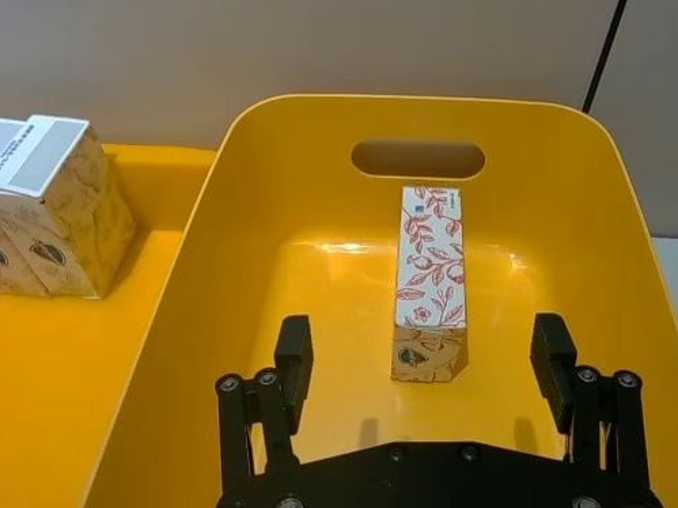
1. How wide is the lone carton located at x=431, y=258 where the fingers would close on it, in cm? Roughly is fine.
roughly 4 cm
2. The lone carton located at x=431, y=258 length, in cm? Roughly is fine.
About 11 cm, I think.
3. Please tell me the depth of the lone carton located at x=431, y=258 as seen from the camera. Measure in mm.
The camera is 291 mm from the lone carton located at x=431, y=258.
